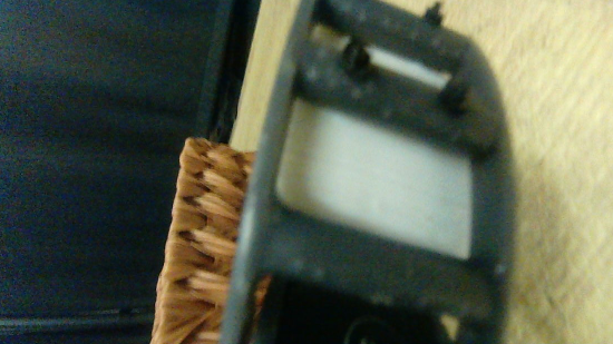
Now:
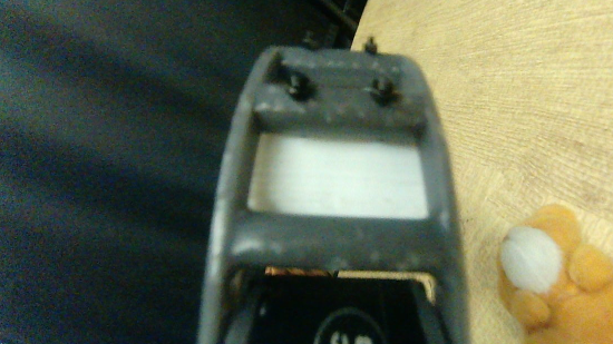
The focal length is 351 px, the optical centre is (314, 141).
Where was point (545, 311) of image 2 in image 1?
moved
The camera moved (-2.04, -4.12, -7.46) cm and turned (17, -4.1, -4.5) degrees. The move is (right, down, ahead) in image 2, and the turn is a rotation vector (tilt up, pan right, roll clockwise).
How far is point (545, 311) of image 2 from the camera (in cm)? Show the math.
In image 1: it moved, so can't triangulate
Depth ≈ 13.0 cm
